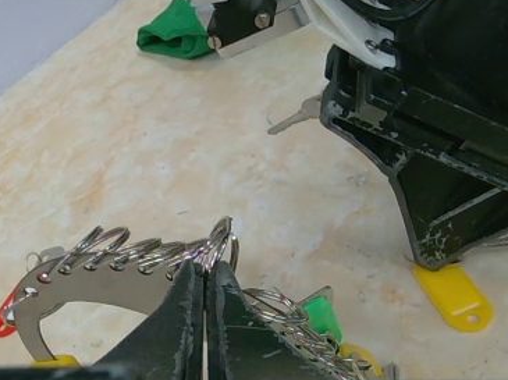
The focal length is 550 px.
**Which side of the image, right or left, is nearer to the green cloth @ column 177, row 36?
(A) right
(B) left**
B

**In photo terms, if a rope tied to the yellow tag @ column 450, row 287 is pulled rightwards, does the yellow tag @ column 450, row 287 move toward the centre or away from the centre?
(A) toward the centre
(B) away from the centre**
B

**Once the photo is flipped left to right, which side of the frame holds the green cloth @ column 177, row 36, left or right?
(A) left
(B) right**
B

